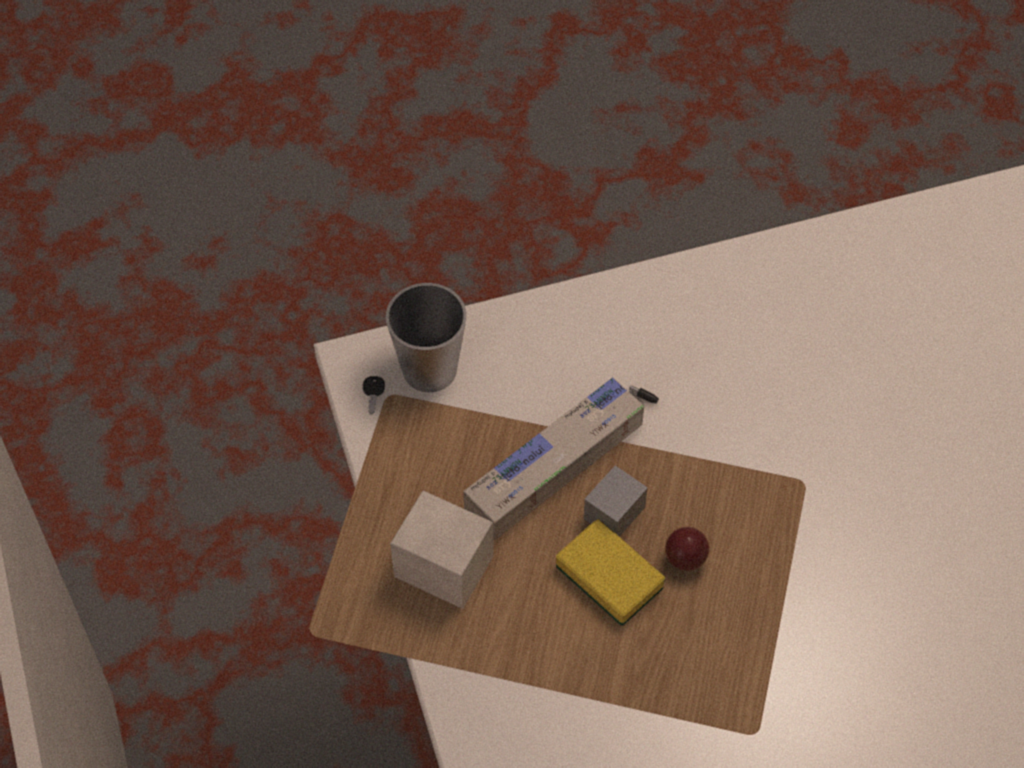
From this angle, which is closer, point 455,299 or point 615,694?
point 615,694

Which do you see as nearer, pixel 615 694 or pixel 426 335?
pixel 615 694

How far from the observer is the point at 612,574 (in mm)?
1883

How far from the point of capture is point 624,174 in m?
3.069

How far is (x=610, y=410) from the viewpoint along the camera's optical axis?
1.966 m

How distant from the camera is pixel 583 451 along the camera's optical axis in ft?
6.367

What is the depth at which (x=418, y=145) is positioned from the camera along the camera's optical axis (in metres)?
3.101

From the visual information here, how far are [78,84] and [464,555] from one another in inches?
63.60

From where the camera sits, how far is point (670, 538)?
6.209 feet

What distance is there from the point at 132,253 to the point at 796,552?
4.644 feet

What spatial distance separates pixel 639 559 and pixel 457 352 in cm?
28.1

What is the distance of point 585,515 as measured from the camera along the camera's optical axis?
1934 millimetres

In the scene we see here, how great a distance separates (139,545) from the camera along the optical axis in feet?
8.930

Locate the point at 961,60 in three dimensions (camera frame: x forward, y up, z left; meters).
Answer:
(3.193, 0.526, -0.731)

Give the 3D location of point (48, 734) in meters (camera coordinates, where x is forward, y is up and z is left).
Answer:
(1.786, -0.319, 0.422)

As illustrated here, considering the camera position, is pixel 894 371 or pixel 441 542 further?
pixel 894 371

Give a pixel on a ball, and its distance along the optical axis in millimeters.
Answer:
(687, 548), 1879 millimeters

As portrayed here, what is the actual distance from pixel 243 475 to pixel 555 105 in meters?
0.816

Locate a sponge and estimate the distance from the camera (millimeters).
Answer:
(610, 572), 1884 millimeters
